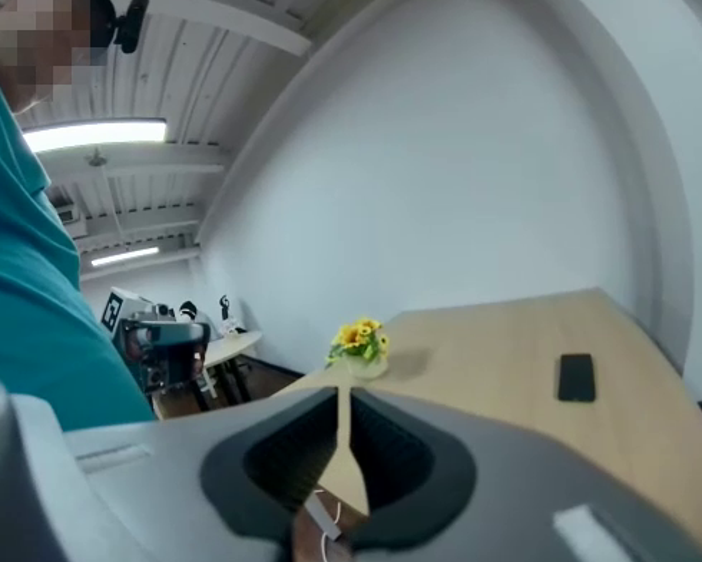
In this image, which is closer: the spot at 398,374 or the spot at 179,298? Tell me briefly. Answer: The spot at 398,374 is closest.
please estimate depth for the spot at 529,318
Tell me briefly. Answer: The spot at 529,318 sits about 0.6 m away.
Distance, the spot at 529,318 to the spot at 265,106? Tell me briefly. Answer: I get 2.4 m.
